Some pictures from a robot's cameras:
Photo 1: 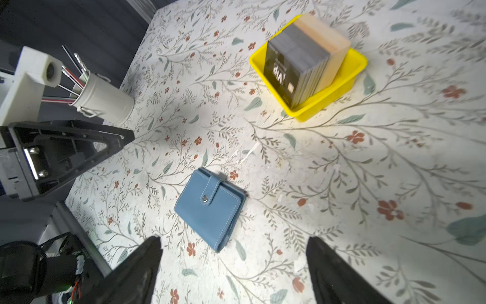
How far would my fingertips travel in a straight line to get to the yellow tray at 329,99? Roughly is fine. about 20cm
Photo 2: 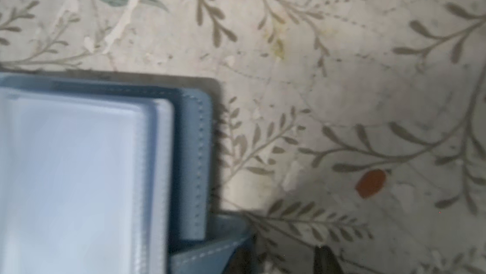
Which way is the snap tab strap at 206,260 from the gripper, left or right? left
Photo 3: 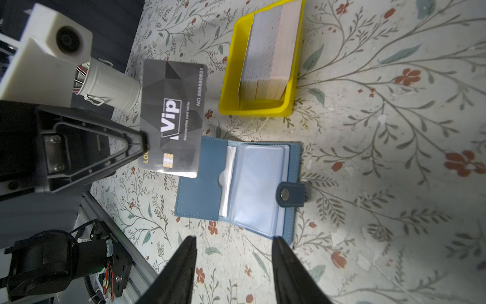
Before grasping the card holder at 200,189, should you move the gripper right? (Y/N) N
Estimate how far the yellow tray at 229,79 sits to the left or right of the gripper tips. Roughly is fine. 1cm left
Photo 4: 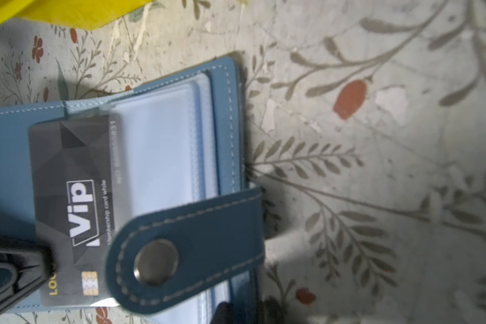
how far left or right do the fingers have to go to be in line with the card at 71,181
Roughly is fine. 8cm left
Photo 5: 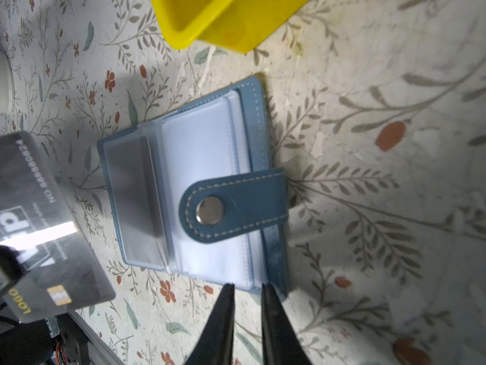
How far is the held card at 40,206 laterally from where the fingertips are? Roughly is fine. 10cm left
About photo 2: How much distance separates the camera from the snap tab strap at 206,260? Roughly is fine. about 9cm
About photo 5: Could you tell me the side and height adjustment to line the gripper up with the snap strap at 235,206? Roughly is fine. 1cm left / 5cm up
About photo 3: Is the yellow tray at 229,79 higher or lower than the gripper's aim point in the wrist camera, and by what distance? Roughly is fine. 6cm up
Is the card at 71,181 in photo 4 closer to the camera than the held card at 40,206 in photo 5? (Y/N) N
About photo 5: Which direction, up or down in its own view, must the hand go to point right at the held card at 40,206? up
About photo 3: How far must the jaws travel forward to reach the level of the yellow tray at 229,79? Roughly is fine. about 19cm
